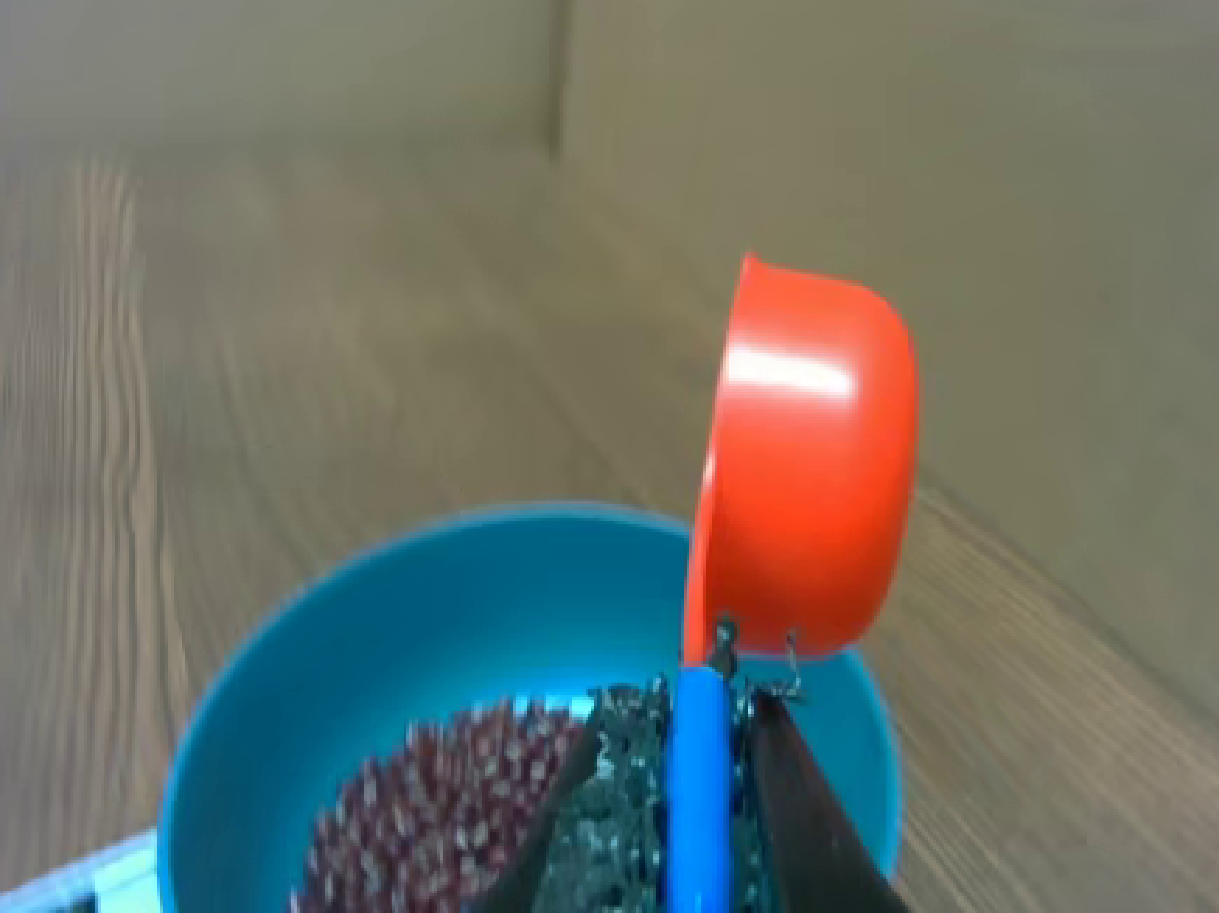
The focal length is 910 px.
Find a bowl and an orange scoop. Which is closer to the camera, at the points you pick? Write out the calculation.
Bowl: pixel (514, 606), depth ~ 29.1 cm
Orange scoop: pixel (814, 424), depth ~ 12.4 cm
Compare the depths: 12.4 < 29.1
Answer: orange scoop
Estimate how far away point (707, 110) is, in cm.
65.8
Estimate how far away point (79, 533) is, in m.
0.394
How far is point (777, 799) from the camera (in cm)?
6.8
